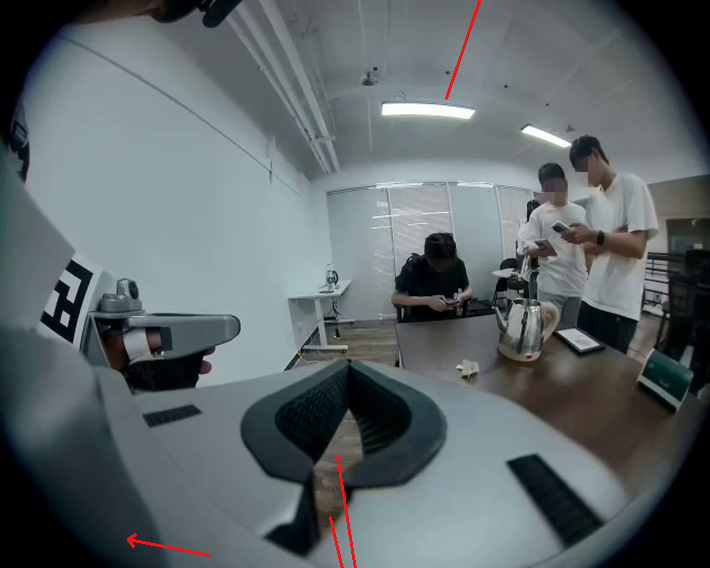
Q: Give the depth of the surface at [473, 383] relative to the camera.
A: About 35.4 cm.
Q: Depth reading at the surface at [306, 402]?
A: About 6.5 cm.
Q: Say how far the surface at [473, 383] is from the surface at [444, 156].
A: About 366.9 cm.
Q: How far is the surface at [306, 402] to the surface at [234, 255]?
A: About 134.9 cm.
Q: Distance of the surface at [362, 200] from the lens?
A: About 281.0 cm.
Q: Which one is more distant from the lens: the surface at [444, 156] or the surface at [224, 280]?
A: The surface at [444, 156].
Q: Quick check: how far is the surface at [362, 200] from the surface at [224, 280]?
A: About 252.8 cm.
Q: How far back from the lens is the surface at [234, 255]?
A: About 108.8 cm.
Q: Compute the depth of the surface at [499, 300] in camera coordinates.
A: About 265.6 cm.
